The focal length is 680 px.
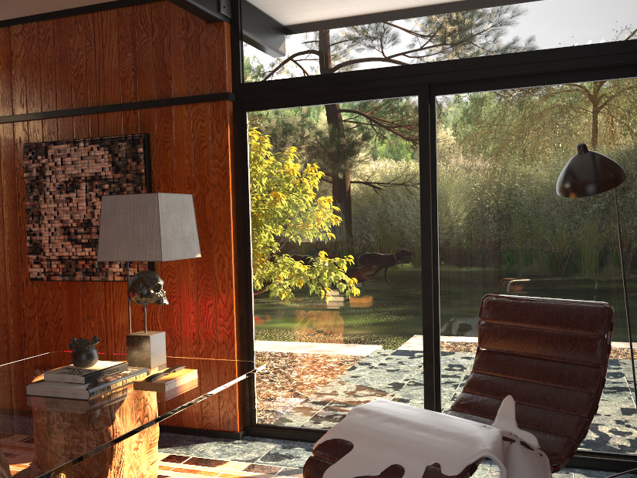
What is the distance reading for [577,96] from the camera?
335cm

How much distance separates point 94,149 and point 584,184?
9.07 feet

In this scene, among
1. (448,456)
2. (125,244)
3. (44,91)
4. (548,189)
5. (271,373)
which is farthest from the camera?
(44,91)

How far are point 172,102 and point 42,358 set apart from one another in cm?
163

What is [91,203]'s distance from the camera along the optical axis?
13.4 feet

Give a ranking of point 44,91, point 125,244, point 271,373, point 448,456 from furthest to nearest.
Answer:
point 44,91, point 271,373, point 125,244, point 448,456

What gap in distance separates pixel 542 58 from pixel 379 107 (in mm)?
829

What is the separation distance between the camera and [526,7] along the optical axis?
3.38 metres

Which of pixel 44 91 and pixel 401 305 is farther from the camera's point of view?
pixel 44 91

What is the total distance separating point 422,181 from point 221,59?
4.35ft

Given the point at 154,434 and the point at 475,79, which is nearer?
the point at 154,434

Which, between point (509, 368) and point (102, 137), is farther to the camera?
point (102, 137)

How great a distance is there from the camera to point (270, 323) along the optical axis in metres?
3.89

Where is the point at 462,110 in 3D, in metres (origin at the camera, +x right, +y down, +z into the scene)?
(0.73, -0.66, 3.54)

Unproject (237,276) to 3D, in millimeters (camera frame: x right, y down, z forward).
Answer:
(-468, 215, 3915)

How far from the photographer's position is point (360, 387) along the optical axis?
3718 mm

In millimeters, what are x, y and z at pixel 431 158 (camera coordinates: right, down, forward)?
(587, -419, 3592)

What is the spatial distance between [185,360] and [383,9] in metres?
2.06

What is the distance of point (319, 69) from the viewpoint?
3.74 metres

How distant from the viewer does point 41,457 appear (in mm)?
1755

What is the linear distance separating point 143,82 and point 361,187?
1462 millimetres

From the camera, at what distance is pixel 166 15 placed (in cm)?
396

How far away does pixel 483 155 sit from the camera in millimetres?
3510
